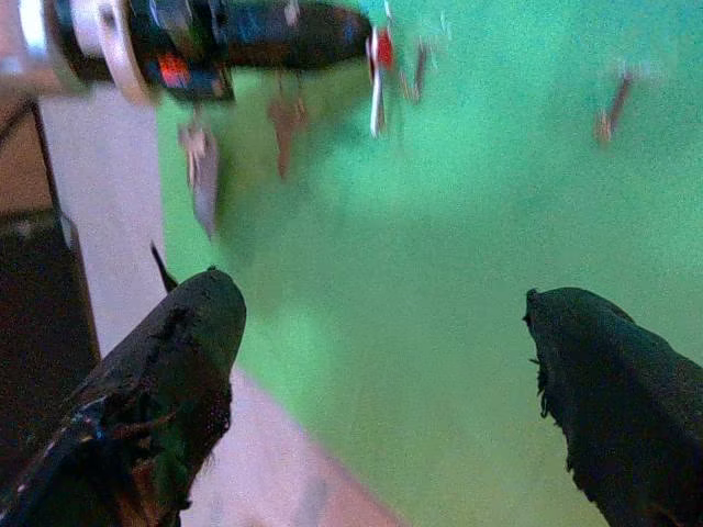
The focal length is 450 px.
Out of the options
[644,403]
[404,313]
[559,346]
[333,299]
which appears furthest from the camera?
[333,299]

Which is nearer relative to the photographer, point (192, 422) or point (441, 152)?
point (192, 422)

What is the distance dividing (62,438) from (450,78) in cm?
19.5

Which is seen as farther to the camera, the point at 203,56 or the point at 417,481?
the point at 417,481

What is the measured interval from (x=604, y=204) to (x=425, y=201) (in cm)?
8.2

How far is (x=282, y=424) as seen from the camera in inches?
15.22

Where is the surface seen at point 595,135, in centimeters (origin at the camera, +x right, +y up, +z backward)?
(9.2, 4.6, -16.7)

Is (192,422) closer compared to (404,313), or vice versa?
(192,422)

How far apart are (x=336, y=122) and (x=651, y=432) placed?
219mm

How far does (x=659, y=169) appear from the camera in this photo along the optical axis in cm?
15.7

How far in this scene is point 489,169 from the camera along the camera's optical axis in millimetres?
199

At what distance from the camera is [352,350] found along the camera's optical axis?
0.969 ft

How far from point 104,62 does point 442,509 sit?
30.5 cm

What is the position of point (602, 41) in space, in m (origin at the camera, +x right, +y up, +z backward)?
(0.089, 0.078, -0.158)

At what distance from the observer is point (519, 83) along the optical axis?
18.0 cm

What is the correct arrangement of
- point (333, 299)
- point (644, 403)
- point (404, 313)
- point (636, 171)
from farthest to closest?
1. point (333, 299)
2. point (404, 313)
3. point (636, 171)
4. point (644, 403)

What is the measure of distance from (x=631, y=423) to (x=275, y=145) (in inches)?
10.25

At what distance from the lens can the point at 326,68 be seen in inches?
8.11

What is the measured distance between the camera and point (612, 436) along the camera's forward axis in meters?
0.07

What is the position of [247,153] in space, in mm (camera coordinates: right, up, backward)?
(-73, 74, -312)

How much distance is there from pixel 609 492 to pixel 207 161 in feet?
1.06

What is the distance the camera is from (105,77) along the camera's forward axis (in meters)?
0.20

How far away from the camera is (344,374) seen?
308mm
